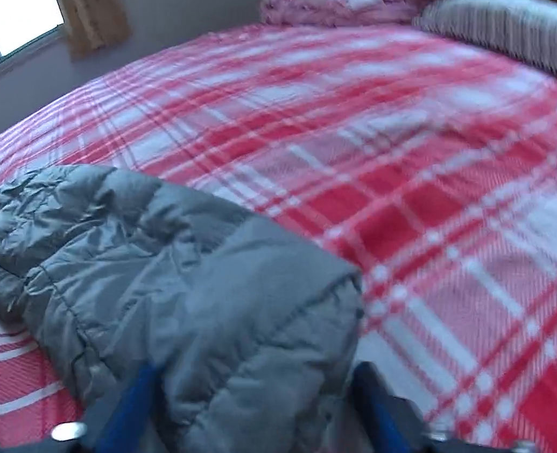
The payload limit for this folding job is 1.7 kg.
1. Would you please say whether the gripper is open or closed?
The gripper is open, with its two fingers spread apart.
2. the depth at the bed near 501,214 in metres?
0.173 m
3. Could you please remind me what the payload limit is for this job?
1.7 kg
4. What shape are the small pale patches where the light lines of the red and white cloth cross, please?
Small squares
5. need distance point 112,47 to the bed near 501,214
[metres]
2.240 m
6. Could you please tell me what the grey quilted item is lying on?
A bed
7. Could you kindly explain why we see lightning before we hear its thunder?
Light travels much faster through air than sound does.
